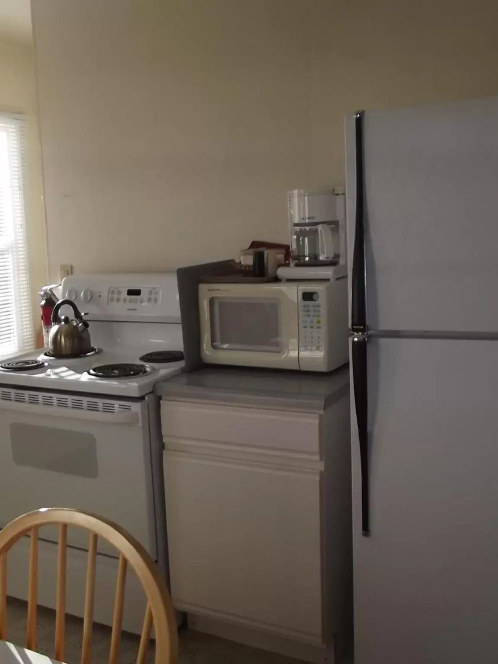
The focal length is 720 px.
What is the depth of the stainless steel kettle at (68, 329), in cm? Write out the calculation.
Edges: (67, 299), (67, 358)
Real size ≈ 23.0 cm
Size in the image = 358 − 299 = 59 px
Depth = focal length × real size / size in the image = 720 × 23.0 / 59 = 280.7 cm
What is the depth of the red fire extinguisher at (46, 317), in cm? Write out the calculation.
Edges: (47, 285), (46, 346)
Real size ≈ 26.5 cm
Size in the image = √((47 − 46)² + (346 − 285)²) = 61 px
Depth = focal length × real size / size in the image = 720 × 26.5 / 61 = 312.8 cm
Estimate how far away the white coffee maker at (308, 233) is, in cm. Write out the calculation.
Edges: (312, 189), (312, 278)
Real size ≈ 29.6 cm
Size in the image = 278 − 189 = 89 px
Depth = focal length × real size / size in the image = 720 × 29.6 / 89 = 239.5 cm
